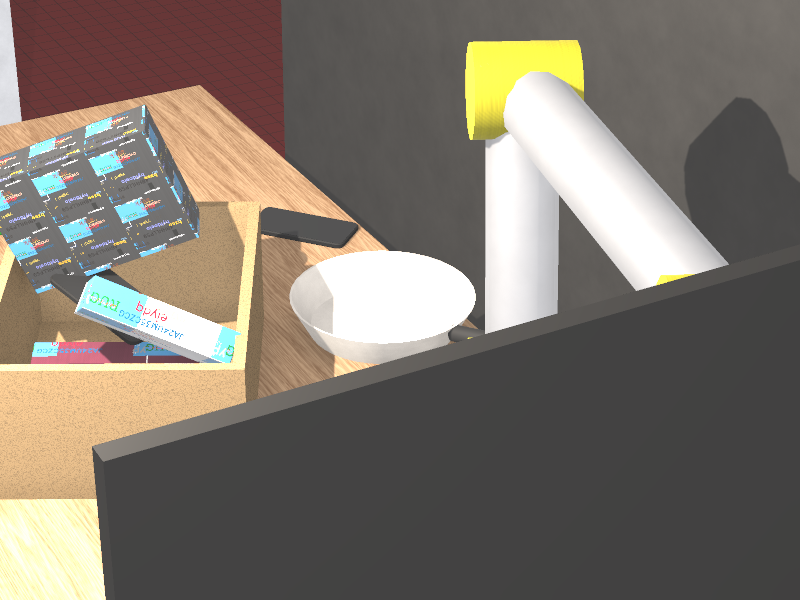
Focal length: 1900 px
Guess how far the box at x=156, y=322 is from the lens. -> 209cm
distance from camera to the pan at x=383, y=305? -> 250cm
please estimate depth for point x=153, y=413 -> 208cm
